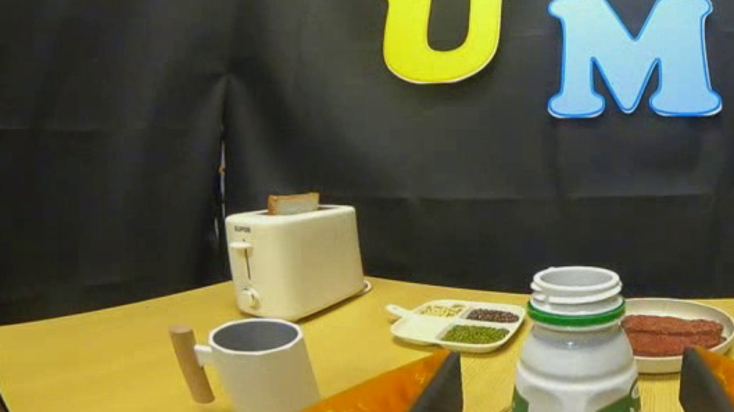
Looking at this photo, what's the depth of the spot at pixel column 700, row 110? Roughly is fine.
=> Approximately 63 centimeters
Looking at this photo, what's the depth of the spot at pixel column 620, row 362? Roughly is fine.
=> Approximately 14 centimeters
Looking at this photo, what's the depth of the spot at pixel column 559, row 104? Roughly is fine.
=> Approximately 76 centimeters
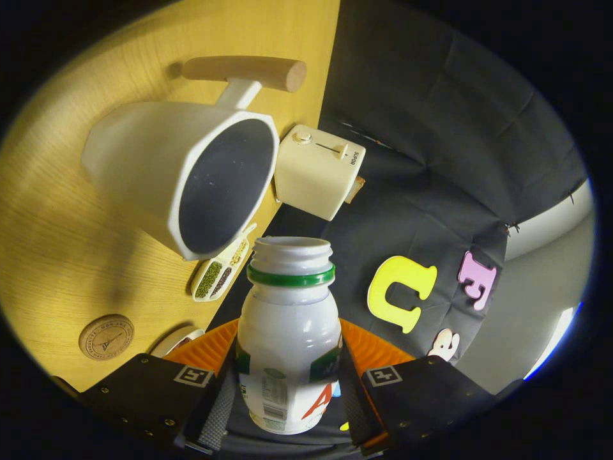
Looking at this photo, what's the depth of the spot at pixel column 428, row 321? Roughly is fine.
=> Approximately 68 centimeters
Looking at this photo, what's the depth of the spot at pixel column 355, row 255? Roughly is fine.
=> Approximately 71 centimeters
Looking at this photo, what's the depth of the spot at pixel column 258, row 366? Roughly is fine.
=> Approximately 8 centimeters
